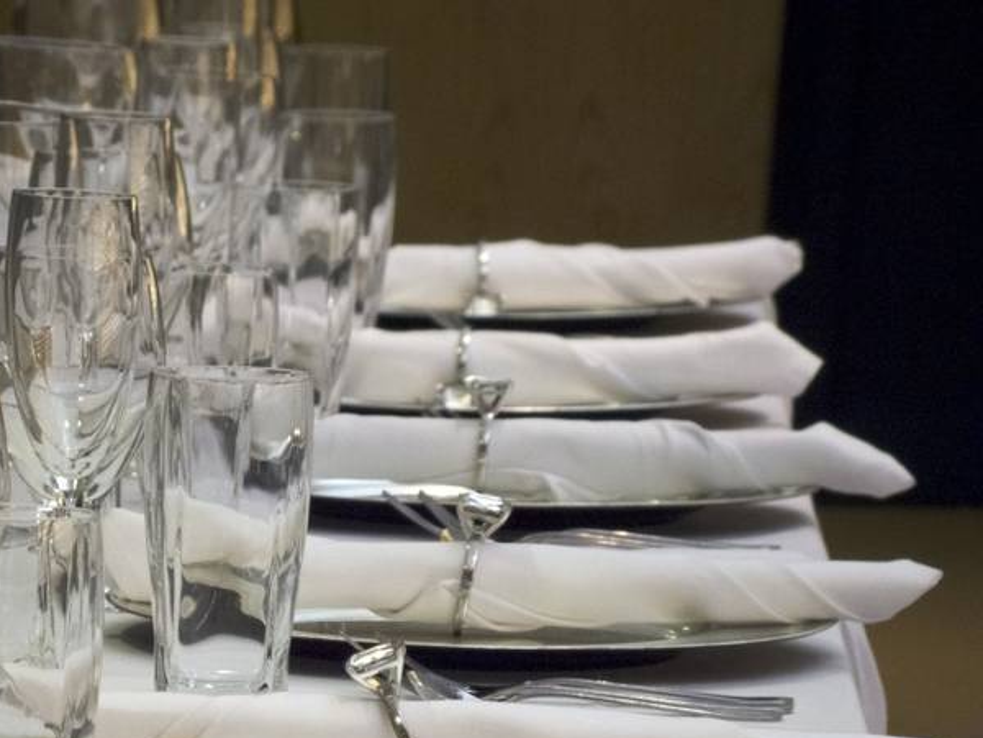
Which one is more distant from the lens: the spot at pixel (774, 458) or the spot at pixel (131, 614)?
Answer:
The spot at pixel (774, 458)
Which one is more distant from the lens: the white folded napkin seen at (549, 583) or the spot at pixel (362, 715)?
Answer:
The white folded napkin seen at (549, 583)
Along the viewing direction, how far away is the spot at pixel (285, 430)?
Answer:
4.6 feet
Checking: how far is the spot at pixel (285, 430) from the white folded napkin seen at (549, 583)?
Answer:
0.6 feet
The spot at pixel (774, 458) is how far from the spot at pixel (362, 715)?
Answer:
1.9 feet
